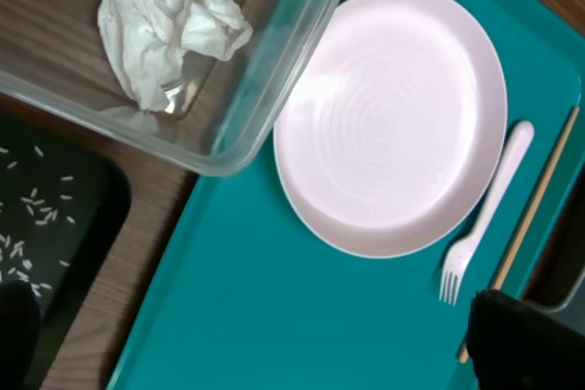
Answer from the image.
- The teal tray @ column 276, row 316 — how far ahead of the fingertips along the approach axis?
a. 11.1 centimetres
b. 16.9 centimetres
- b
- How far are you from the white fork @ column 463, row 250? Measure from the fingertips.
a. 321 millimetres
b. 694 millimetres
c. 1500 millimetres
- a
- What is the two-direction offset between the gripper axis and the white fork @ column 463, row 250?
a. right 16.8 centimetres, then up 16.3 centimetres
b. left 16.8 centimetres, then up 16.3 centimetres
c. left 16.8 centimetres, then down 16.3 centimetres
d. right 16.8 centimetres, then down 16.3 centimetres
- d
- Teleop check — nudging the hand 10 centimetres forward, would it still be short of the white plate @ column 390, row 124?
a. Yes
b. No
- a
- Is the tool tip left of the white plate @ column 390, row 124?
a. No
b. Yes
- b
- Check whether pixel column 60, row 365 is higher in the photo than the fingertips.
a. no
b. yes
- a
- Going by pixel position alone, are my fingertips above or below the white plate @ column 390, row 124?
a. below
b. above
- a
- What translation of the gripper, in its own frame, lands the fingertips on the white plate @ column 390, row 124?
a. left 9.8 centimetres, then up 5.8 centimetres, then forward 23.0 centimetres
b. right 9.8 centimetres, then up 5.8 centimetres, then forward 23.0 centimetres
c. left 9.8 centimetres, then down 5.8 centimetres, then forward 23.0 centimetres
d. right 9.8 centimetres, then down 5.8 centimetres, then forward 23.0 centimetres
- d
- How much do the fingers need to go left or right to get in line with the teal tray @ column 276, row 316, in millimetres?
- Right 16 millimetres
